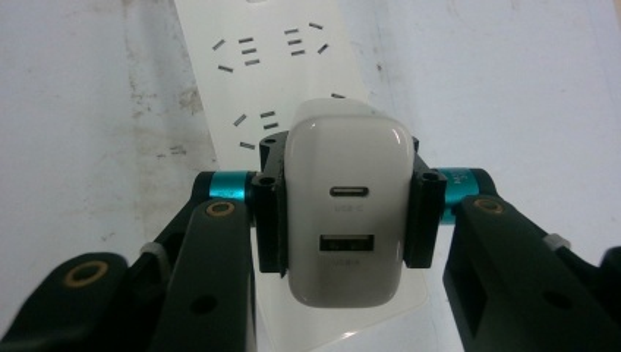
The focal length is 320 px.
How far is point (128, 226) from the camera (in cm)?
17.4
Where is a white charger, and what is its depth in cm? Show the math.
Position in the image: (350, 145)
Endpoints: (287, 203), (407, 203)
Span in pixels = 407 - 287 = 120 px
True span ~ 3.4 cm
Depth = focal length * true span / span in pixels = 320 * 3.4 / 120 = 9.1 cm
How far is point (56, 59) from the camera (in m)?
0.180
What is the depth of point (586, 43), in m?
0.244
